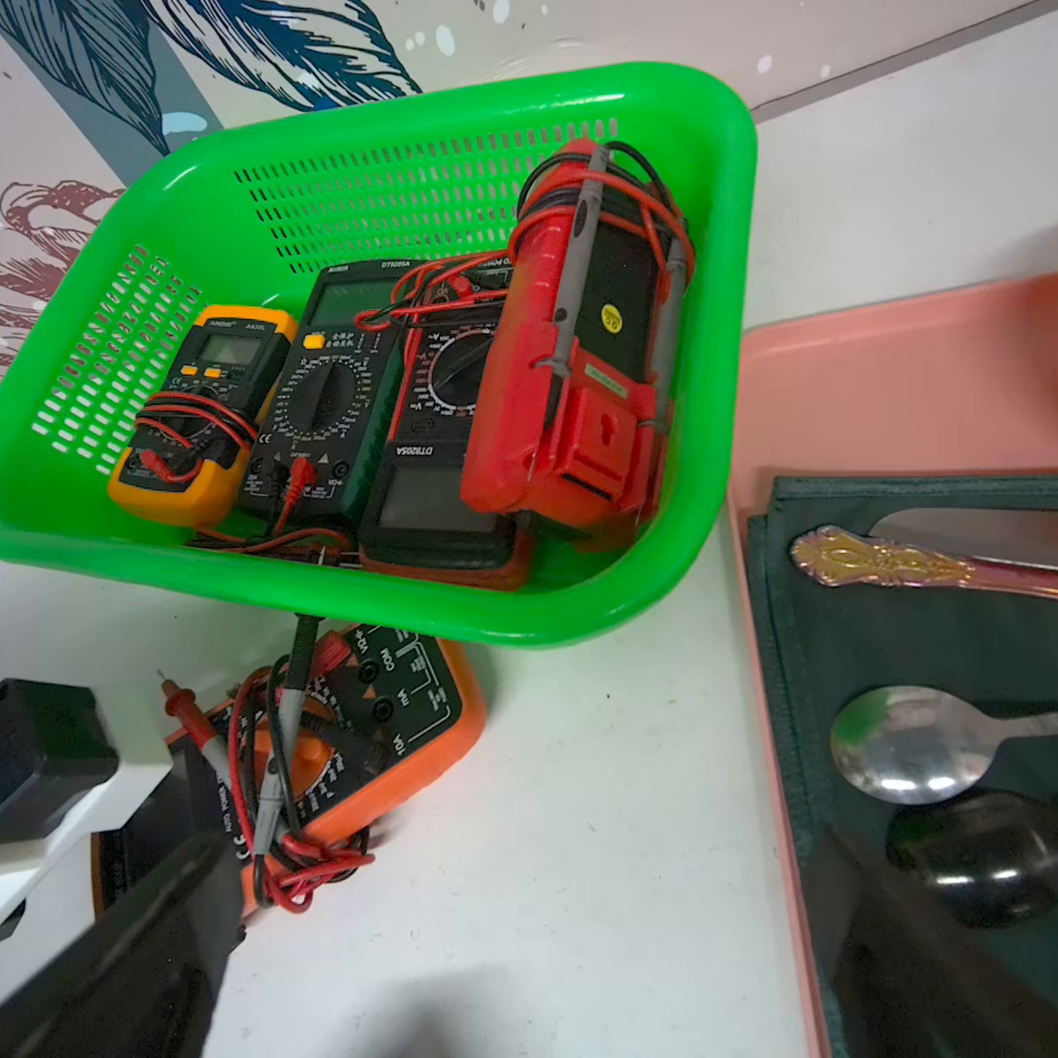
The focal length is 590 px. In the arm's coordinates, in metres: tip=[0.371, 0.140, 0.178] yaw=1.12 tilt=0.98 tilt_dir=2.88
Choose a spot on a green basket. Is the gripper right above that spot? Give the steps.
Green basket: pixel (305, 192)
Going straight down, the gripper lands at: (629, 863)
Error right in the picture ≈ -0.161 m
Error up in the picture ≈ 0.333 m
Picture right, in the arm's axes = (cos(yaw), sin(yaw)) = (cos(1.12), sin(1.12)) = (0.436, 0.900)
Picture up, in the arm's axes = (-sin(yaw), cos(yaw)) = (-0.900, 0.436)
Move = error right · picture right + error up · picture up = -0.161 · (0.436, 0.900) + 0.333 · (-0.900, 0.436) = (-0.370, 0.000) m
New position = tip + move = (0.371, 0.140) + (-0.370, 0.000) = (0.001, 0.140) m
Distance to move = √((-0.370)² + 0.000²) = 0.370 m
Lined up (within 0.02 m)? 0.370 ≥ 0.02, so no
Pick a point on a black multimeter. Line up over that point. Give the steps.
Black multimeter: pixel (340, 376)
Going straight down, the gripper lands at: (629, 863)
Error right in the picture ≈ -0.127 m
Error up in the picture ≈ 0.207 m
Picture right, in the arm's axes = (cos(yaw), sin(yaw)) = (cos(1.12), sin(1.12)) = (0.436, 0.900)
Picture up, in the arm's axes = (-sin(yaw), cos(yaw)) = (-0.900, 0.436)
Move = error right · picture right + error up · picture up = -0.127 · (0.436, 0.900) + 0.207 · (-0.900, 0.436) = (-0.242, -0.024) m
New position = tip + move = (0.371, 0.140) + (-0.242, -0.024) = (0.129, 0.116) m
Distance to move = √((-0.242)² + (-0.024)²) = 0.243 m
Already lined up (within 0.02 m)? 0.243 ≥ 0.02, so no
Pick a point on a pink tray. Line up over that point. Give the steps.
Pink tray: pixel (928, 383)
Going straight down, the gripper lands at: (629, 863)
Error right in the picture ≈ 0.155 m
Error up in the picture ≈ 0.189 m
Picture right, in the arm's axes = (cos(yaw), sin(yaw)) = (cos(1.12), sin(1.12)) = (0.436, 0.900)
Picture up, in the arm's axes = (-sin(yaw), cos(yaw)) = (-0.900, 0.436)
Move = error right · picture right + error up · picture up = 0.155 · (0.436, 0.900) + 0.189 · (-0.900, 0.436) = (-0.103, 0.222) m
New position = tip + move = (0.371, 0.140) + (-0.103, 0.222) = (0.268, 0.362) m
Distance to move = √((-0.103)² + 0.222²) = 0.245 m
Already lined up (within 0.02 m)? 0.245 ≥ 0.02, so no
